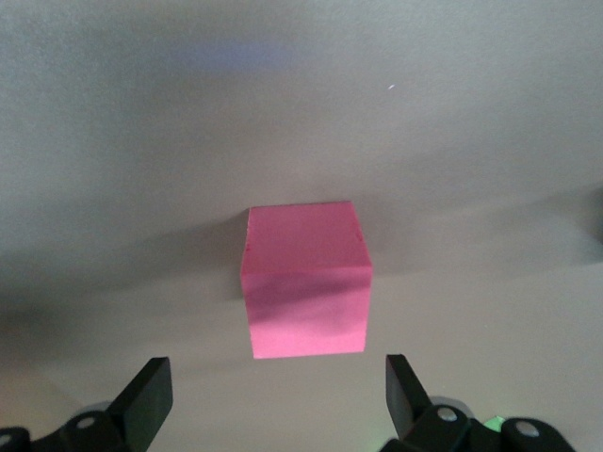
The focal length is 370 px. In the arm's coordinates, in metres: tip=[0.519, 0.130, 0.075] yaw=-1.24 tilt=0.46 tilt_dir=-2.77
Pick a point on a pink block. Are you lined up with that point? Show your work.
Pink block: pixel (306, 291)
Going straight down, the gripper lands at: (280, 329)
Error right in the image ~ 0.013 m
Error up in the image ~ 0.024 m
Image right, in the arm's axes = (cos(yaw), sin(yaw)) = (cos(-1.24), sin(-1.24)) = (0.325, -0.946)
Image up, in the arm's axes = (-sin(yaw), cos(yaw)) = (0.946, 0.325)
Move = error right * image right + error up * image up = 0.013 * (0.325, -0.946) + 0.024 * (0.946, 0.325) = (0.027, -0.004) m
Goal = tip + move = (0.519, 0.130) + (0.027, -0.004) = (0.546, 0.126) m
Distance to move = sqrt(0.027**2 + (-0.004)**2) = 0.027 m
Lined up (within 0.02 m)? 0.027 >= 0.02, so no
